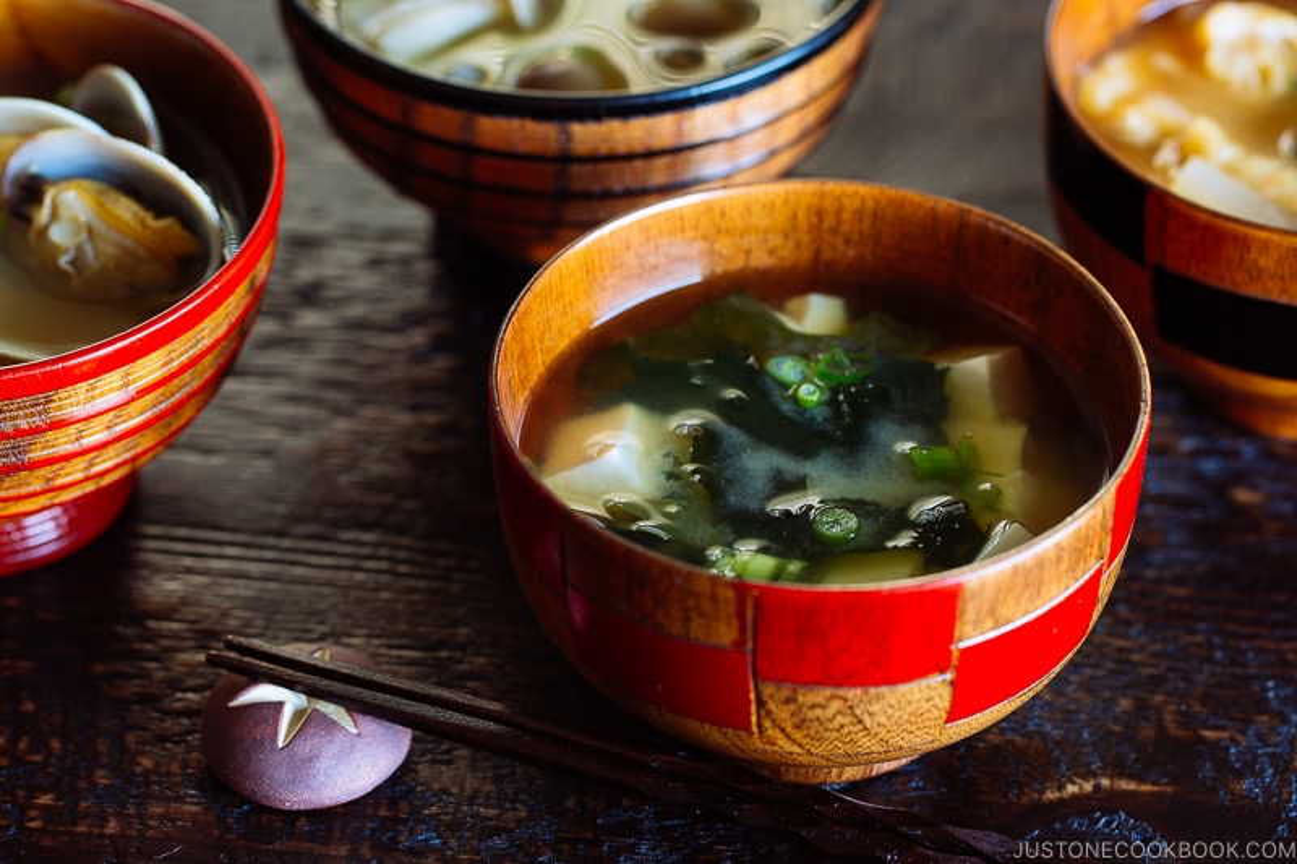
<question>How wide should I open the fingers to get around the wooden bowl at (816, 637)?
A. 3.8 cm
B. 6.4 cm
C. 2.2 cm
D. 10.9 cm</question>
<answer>D</answer>
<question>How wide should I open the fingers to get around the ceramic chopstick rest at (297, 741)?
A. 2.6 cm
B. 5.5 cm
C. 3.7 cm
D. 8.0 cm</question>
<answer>C</answer>
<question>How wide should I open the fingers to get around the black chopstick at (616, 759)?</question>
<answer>0.8 cm</answer>
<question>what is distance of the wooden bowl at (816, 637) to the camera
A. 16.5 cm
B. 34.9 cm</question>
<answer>B</answer>
